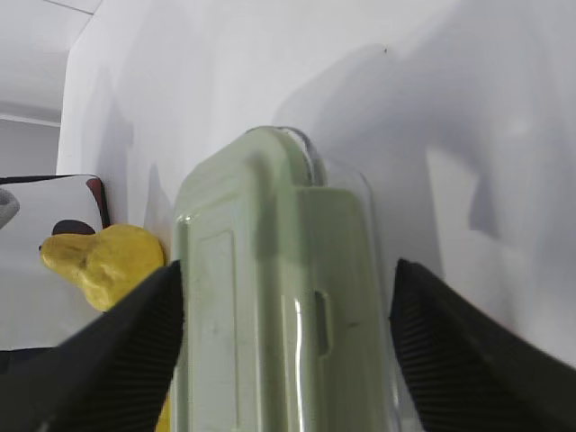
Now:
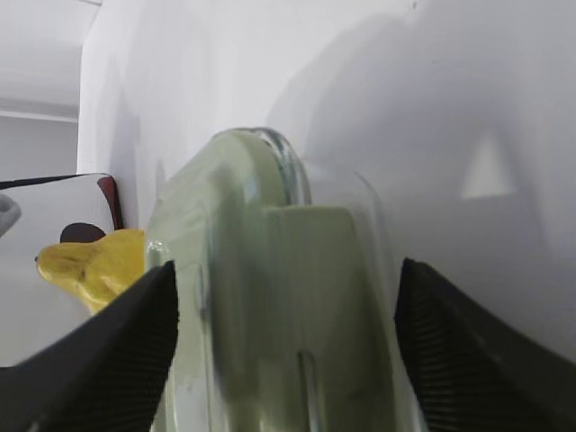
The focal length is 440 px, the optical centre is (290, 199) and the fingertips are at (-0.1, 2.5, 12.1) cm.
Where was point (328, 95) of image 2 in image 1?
[326, 108]
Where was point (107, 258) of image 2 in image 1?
[107, 248]
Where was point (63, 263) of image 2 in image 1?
[66, 251]
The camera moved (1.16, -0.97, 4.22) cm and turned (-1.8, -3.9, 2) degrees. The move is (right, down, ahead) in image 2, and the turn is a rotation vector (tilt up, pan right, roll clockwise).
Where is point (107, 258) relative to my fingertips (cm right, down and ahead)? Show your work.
Match in image 1: (107, 248)
Lens distortion: small
With the camera's turn undone = (107, 248) rotated by (1.8, 3.9, -2) degrees = (143, 239)
Shift in x = 143 − 107 = 36 px
Pixels from centre = 143 − 290 = -147 px
Depth = (focal length × move right − pixels from centre × move ahead) / shift = (440 × 1.16 − (-147) × 4.22) / 36 = (510.4 − (-620.34)) / 36 = 1130.74 / 36 = 31.4 cm
Right of the camera ≈ -12.9 cm
Down from the camera ≈ 4.2 cm
Offset = (right, down, depth) − fingertips = (-12.9, 4.2, 31.4) − (-0.1, 2.5, 12.1) = (-12.8, 1.7, 19.3) cm
Between the fingers? no
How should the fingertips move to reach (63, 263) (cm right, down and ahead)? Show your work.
Match in image 1: (66, 251)
Lens distortion: small
With the camera's turn undone = (66, 251) rotated by (1.8, 3.9, -2) degrees = (105, 243)
Shift in x = 105 − 63 = 42 px
Pixels from centre = 105 − 290 = -185 px
Depth = (focal length × move right − pixels from centre × move ahead) / shift = (440 × 1.16 − (-185) × 4.22) / 42 = (510.4 − (-780.7)) / 42 = 1291.1 / 42 = 30.7 cm
Right of the camera ≈ -15.6 cm
Down from the camera ≈ 4.4 cm
Offset = (right, down, depth) − fingertips = (-15.6, 4.4, 30.7) − (-0.1, 2.5, 12.1) = (-15.5, 1.9, 18.6) cm
Between the fingers? no
